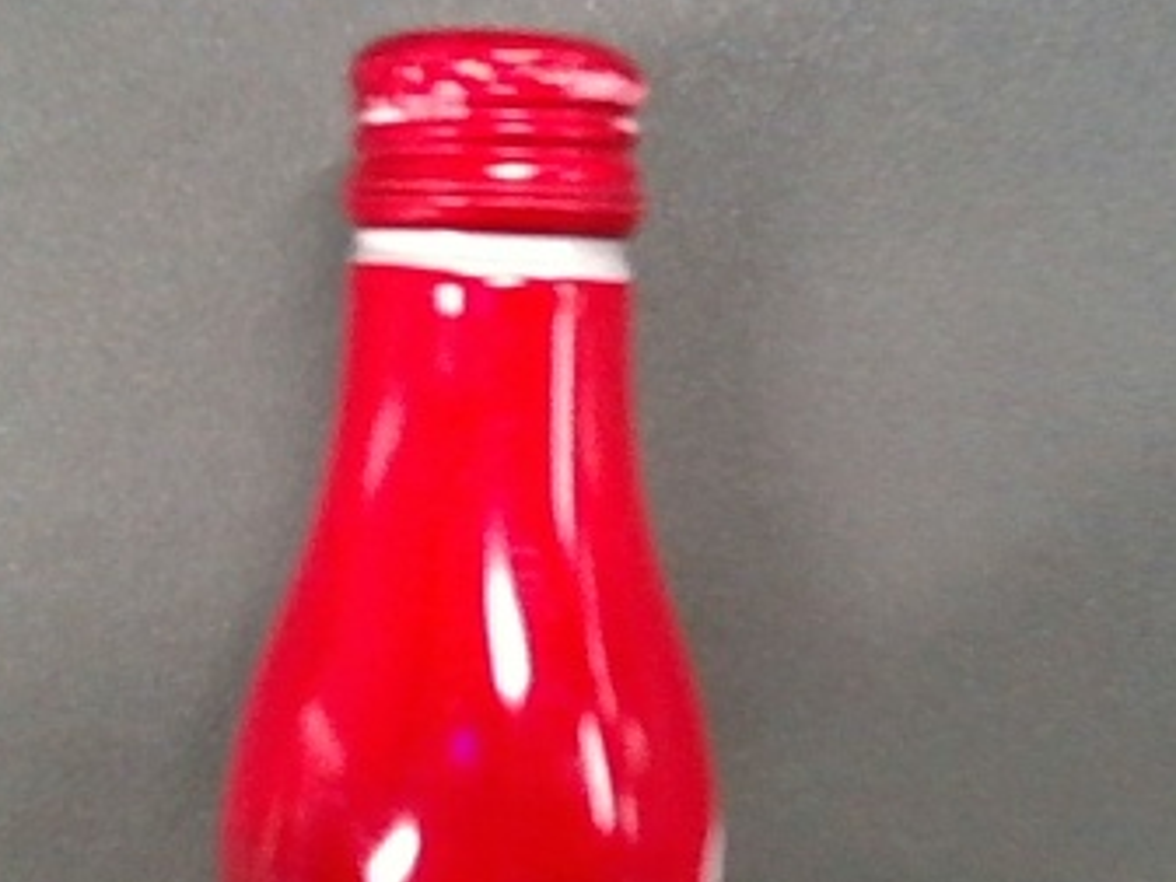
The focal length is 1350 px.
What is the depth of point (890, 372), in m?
0.160
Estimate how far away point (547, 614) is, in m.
0.122
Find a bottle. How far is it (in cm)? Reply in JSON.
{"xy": [467, 813], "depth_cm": 11.9}
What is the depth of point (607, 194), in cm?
12.3
